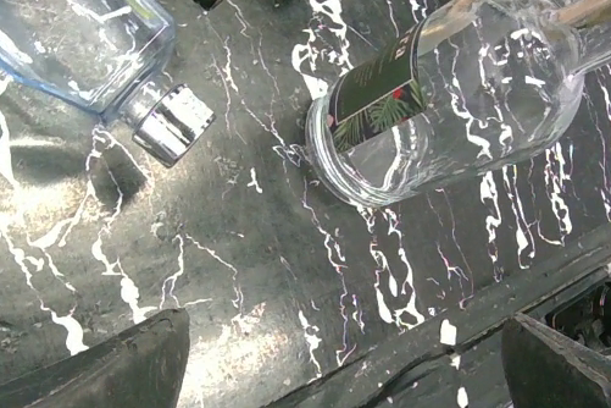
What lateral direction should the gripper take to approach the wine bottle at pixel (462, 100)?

right

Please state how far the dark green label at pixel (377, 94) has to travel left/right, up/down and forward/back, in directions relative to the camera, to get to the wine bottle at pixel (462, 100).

right 41 millimeters, down 12 millimeters and back 28 millimeters

